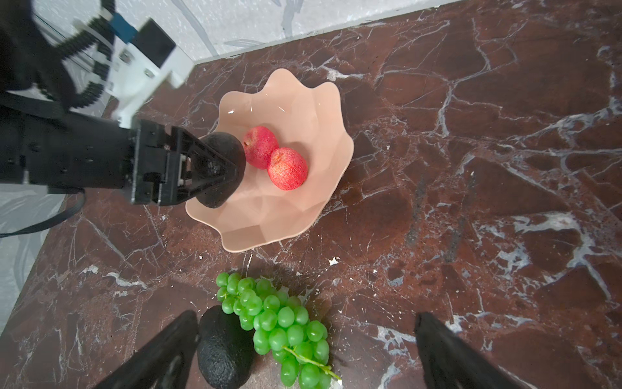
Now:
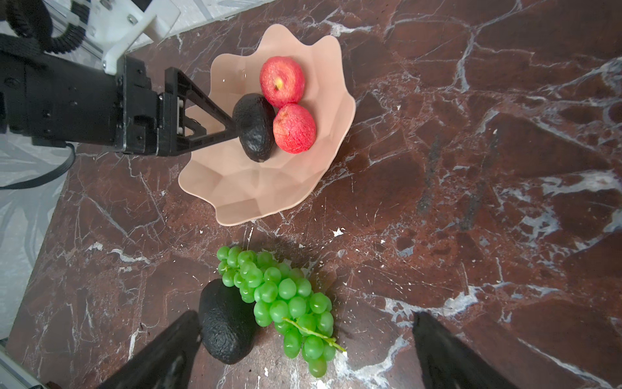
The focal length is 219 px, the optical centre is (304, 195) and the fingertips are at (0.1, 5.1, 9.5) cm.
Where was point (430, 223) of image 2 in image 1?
[417, 255]
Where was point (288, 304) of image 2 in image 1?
[286, 333]
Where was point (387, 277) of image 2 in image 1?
[379, 305]
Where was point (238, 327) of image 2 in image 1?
[237, 355]
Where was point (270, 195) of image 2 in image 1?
[274, 223]
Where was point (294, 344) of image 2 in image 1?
[291, 372]
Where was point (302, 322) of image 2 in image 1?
[299, 350]
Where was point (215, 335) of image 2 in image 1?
[214, 363]
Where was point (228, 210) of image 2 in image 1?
[234, 236]
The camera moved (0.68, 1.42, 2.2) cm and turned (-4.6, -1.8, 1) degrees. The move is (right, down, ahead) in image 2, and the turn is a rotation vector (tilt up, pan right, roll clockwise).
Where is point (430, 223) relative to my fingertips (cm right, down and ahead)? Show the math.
In image 1: (417, 255)
Lens distortion: small, but non-square pixels can throw off triangulation
Estimated depth: about 23.5 cm
Right of the camera: about 13.6 cm
Down from the camera: about 2.8 cm
From the fingertips = (right, down, depth) - fingertips = (13.6, 2.8, 23.5) - (0.1, 5.1, 9.5) = (13.5, -2.3, 14.0) cm
Would the fingertips close on that exact spot? no
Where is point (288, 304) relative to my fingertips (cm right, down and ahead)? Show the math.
In image 1: (286, 333)
Lens distortion: small
Corrected for the turn = (286, 333) rotated by (4.6, 1.8, -1) degrees = (296, 310)
Disparity in x = 296 - 288 = 8 px, too small to triangulate
Estimated depth: about 21.5 cm
Right of the camera: about -1.6 cm
Down from the camera: about 10.1 cm
From the fingertips = (right, down, depth) - fingertips = (-1.6, 10.1, 21.5) - (0.1, 5.1, 9.5) = (-1.7, 5.0, 12.0) cm
Would the fingertips close on that exact spot? no
